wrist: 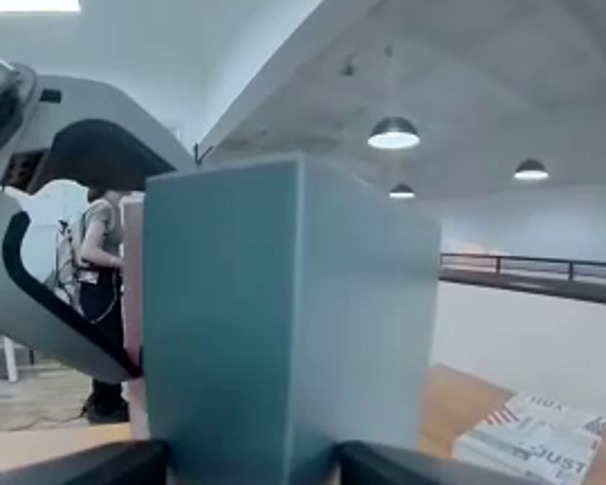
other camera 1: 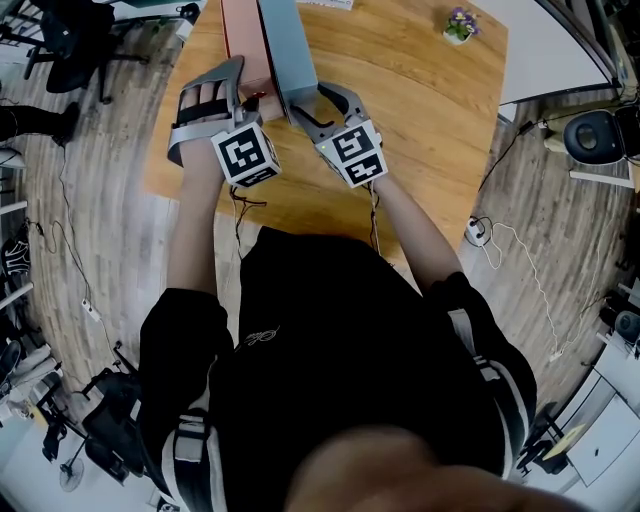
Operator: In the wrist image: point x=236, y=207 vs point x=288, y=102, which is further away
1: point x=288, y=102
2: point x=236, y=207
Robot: 1
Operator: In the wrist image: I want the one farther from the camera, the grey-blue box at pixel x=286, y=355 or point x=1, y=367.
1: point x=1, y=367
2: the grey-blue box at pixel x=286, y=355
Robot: 1
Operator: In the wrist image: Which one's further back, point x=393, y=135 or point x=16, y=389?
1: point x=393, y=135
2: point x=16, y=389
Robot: 1
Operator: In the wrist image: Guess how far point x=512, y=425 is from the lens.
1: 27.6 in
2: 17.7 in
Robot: 2
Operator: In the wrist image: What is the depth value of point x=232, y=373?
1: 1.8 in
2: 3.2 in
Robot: 2
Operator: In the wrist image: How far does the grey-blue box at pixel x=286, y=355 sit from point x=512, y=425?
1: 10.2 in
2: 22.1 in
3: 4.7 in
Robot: 2
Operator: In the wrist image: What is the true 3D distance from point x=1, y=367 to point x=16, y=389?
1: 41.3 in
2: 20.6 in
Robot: 2
